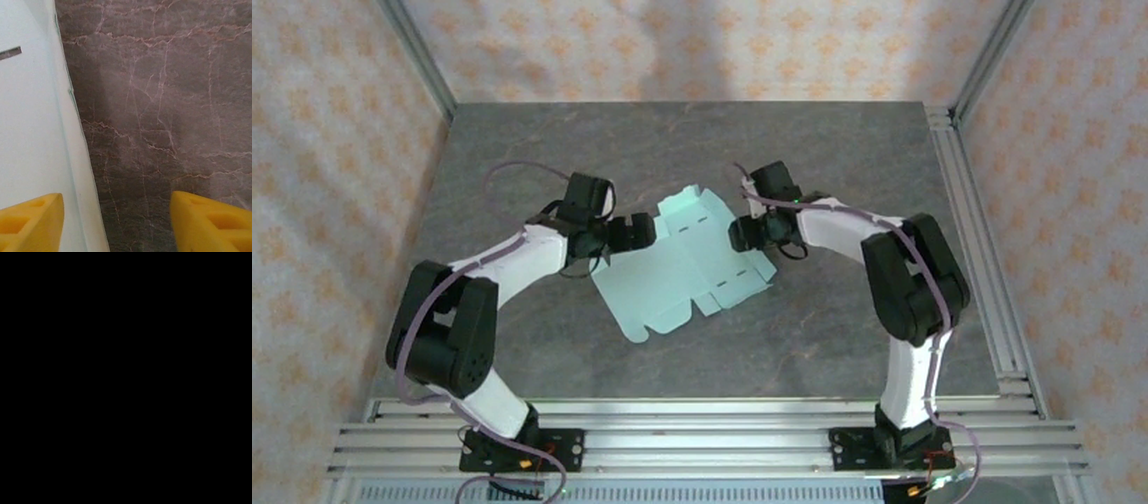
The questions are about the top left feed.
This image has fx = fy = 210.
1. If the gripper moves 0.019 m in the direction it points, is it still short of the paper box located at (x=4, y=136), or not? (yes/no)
Yes
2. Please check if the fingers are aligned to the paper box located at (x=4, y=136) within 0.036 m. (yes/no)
No
